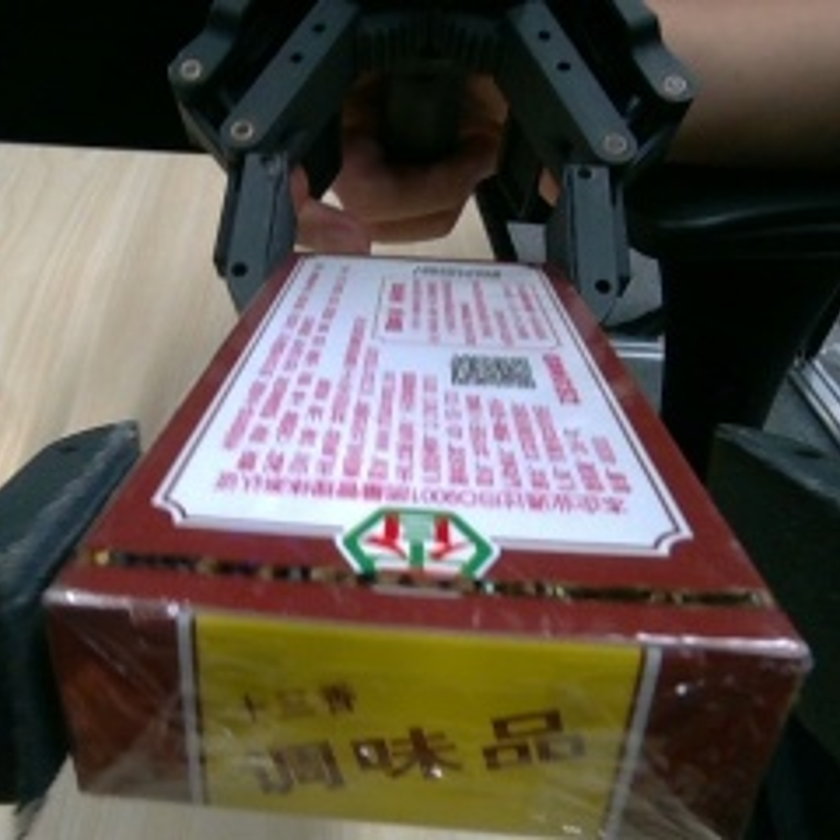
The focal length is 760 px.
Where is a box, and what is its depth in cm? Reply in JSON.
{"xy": [414, 617], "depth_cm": 5.7}
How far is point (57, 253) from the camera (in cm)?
37.6
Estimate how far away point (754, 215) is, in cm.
34.6
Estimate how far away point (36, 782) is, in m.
0.07
